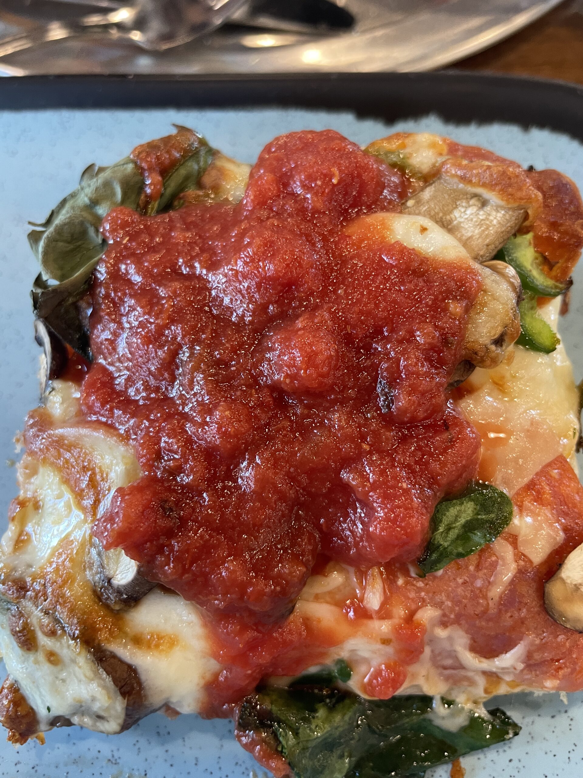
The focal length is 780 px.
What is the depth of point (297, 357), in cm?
12.5
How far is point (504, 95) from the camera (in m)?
0.194
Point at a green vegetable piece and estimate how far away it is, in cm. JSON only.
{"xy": [85, 239], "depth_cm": 15.9}
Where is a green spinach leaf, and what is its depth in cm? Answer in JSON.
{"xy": [465, 524], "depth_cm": 13.6}
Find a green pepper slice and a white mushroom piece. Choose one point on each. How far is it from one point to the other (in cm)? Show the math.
Green pepper slice: at (530, 267), depth ≈ 15.4 cm
White mushroom piece: at (489, 300), depth ≈ 13.4 cm
Gap in the image plane ≈ 1.6 cm
Depth gap = 15.4 - 13.4 = 2.0 cm
Distance = √(gap in the image plane² + depth gap²) = √(1.6² + 2.0²) = 2.6 cm
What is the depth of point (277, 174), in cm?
14.4
